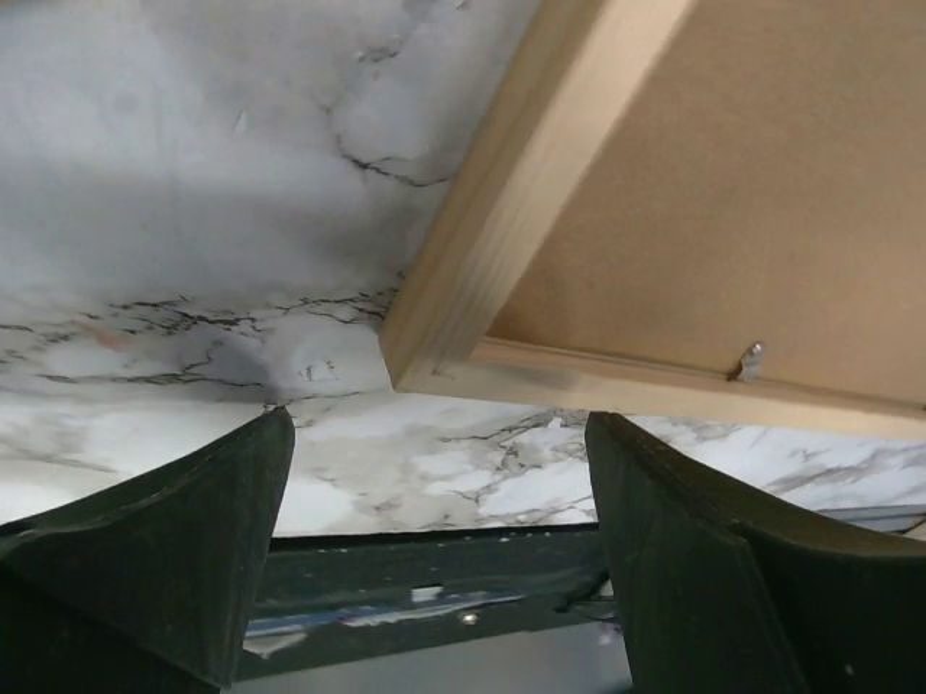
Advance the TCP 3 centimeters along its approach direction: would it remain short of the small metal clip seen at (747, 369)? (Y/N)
Y
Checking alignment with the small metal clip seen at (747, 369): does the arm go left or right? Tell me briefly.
For the small metal clip seen at (747, 369), it's right.
